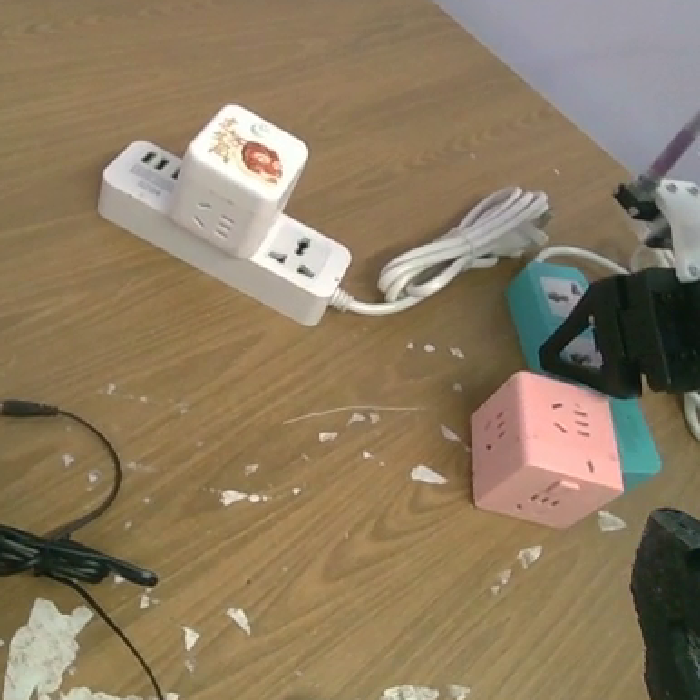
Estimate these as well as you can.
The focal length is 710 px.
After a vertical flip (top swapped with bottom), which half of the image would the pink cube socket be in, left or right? Right.
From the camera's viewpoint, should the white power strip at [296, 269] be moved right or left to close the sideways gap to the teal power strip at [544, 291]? Right.
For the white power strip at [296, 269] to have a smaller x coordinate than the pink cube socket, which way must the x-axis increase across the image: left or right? Right.
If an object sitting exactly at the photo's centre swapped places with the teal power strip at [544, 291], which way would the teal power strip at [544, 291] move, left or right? Left.
